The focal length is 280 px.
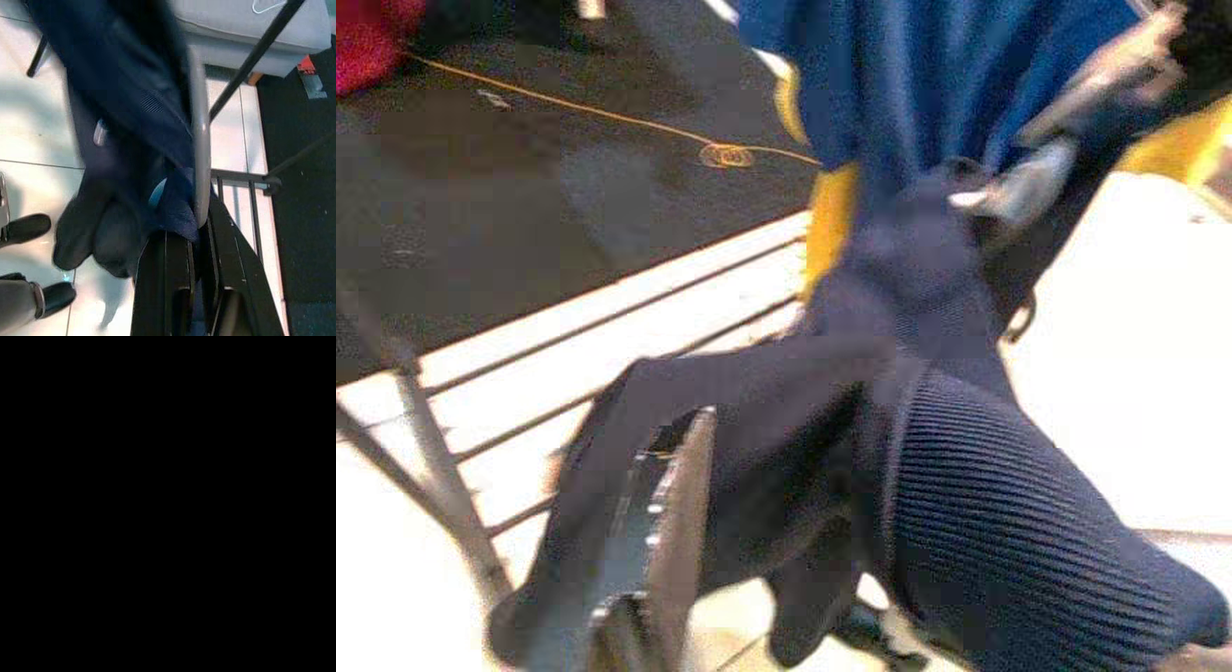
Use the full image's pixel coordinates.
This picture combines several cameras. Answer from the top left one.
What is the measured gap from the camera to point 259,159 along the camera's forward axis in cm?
96.2

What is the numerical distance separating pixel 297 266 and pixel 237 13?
734 mm

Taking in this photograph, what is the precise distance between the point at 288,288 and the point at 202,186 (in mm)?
861

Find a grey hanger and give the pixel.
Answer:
(199, 139)

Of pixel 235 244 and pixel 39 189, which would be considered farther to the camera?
pixel 39 189

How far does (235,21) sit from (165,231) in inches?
32.07

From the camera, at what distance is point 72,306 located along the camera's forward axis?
0.693m

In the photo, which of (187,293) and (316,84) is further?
(316,84)

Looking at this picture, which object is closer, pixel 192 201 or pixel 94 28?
pixel 192 201

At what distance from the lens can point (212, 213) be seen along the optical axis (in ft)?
0.270

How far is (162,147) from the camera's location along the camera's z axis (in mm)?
95

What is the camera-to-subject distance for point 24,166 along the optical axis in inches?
31.31

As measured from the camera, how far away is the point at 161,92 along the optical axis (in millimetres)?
96

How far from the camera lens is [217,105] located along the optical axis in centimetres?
51.1

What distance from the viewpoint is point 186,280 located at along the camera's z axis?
0.066m

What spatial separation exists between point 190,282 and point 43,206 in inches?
30.99

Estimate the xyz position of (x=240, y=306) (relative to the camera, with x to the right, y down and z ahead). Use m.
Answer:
(0.016, 0.031, 0.065)

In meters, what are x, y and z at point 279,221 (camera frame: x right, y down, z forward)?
(0.342, 0.164, 0.877)
